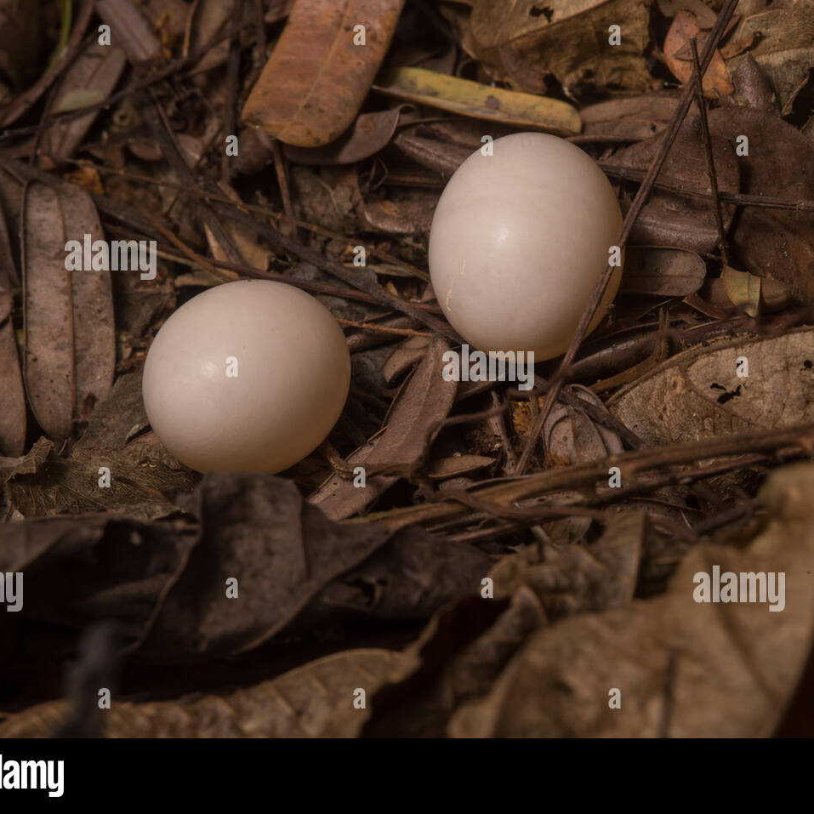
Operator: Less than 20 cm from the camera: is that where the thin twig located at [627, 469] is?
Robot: yes
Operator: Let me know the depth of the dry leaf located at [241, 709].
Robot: 11.7 cm
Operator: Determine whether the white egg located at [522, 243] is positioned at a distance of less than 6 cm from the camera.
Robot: no
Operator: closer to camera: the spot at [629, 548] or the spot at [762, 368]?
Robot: the spot at [629, 548]
